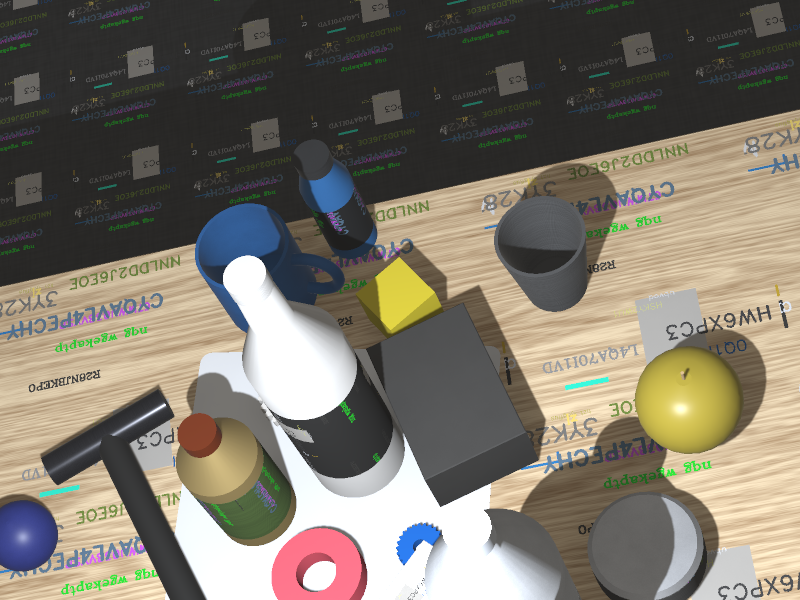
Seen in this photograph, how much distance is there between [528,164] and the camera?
273.1cm

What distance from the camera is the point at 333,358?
139.7 cm

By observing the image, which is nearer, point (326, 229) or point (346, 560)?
point (346, 560)

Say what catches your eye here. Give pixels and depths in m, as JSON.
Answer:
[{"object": "ball", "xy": [26, 535], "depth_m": 1.553}]

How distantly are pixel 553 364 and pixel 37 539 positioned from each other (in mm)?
429

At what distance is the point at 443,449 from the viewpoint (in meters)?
1.497

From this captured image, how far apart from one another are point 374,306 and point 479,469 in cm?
16.4

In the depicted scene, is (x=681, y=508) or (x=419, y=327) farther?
(x=419, y=327)

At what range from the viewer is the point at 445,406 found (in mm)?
1513

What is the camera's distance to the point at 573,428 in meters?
1.541

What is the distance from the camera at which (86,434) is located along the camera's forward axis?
1613mm

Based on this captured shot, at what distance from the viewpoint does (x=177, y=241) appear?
280.9 cm

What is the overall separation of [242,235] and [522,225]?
0.785 feet

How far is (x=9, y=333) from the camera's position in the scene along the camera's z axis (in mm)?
1708

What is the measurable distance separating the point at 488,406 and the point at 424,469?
0.069 meters

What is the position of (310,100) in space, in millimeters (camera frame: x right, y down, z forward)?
(-130, -289, 2869)

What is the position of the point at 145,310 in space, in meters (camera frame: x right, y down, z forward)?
(-0.217, 0.009, 1.686)
